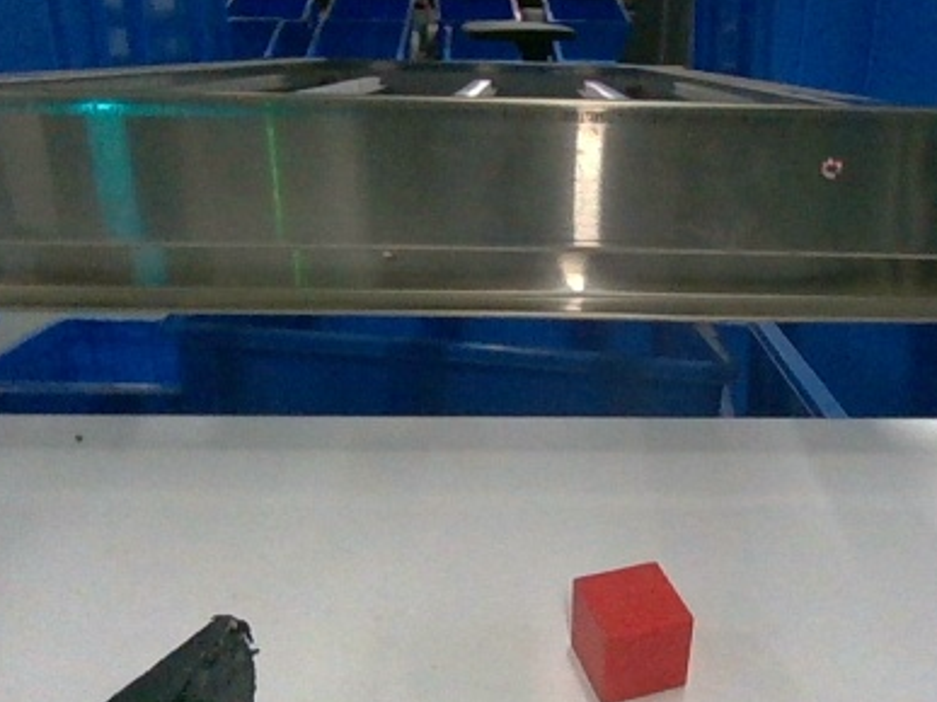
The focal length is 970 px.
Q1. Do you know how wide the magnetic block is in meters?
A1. 0.051 m

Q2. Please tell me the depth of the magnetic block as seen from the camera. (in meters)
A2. 0.352 m

